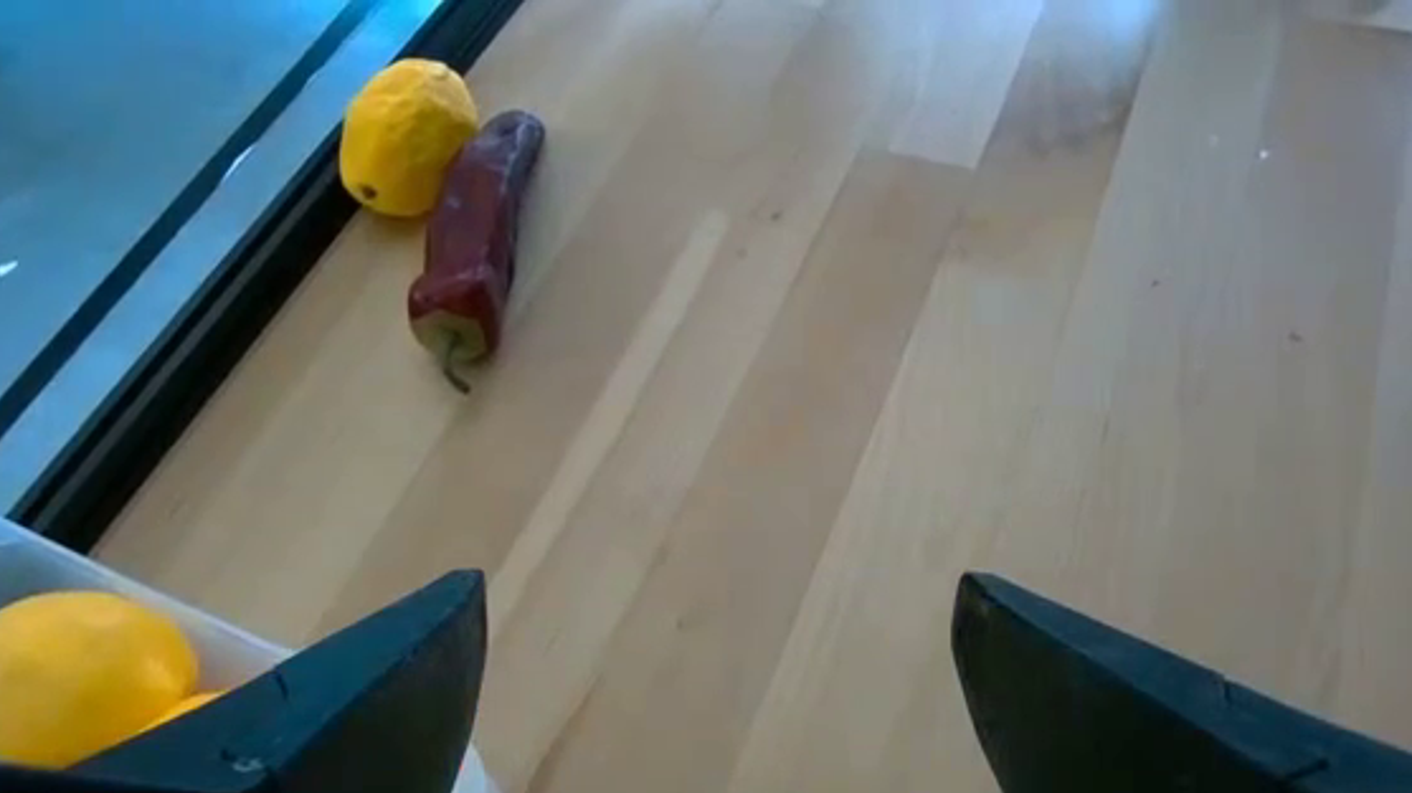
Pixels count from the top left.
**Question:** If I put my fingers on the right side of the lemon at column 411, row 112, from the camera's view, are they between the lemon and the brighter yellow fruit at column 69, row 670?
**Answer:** no

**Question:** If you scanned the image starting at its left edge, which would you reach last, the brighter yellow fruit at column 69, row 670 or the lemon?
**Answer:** the lemon

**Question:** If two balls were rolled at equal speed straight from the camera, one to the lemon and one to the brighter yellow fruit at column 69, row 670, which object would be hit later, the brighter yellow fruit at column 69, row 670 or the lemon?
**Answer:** the lemon

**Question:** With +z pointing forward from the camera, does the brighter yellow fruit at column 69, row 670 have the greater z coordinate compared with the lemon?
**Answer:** no

